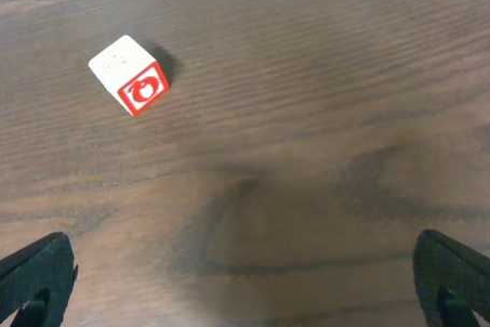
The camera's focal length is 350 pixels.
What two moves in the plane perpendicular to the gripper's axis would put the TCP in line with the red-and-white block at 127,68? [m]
Move the gripper 0.064 m left and 0.020 m up.
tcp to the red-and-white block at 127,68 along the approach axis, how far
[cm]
About 12.4 cm.
